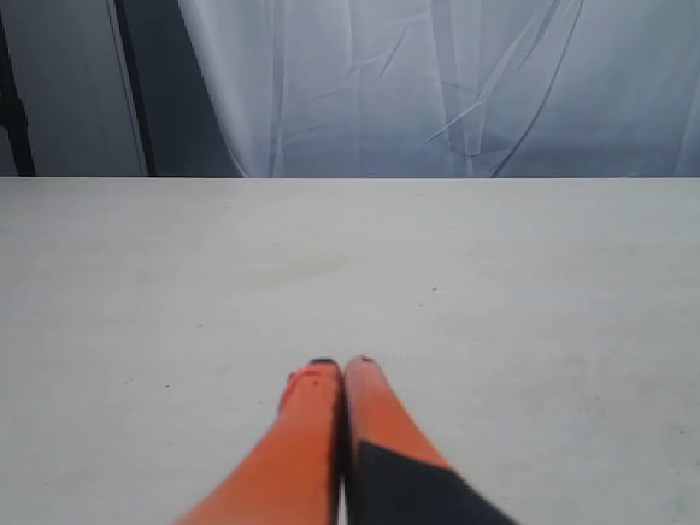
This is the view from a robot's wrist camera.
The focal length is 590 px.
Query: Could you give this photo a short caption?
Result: Gripper over an empty pale tabletop
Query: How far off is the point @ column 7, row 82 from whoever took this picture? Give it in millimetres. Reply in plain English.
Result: I'd say 697 mm.
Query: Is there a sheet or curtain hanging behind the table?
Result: Yes, a wrinkled sheet hangs behind it.
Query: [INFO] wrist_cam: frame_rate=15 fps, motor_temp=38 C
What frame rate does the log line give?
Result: 15 fps
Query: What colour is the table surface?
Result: Off-white
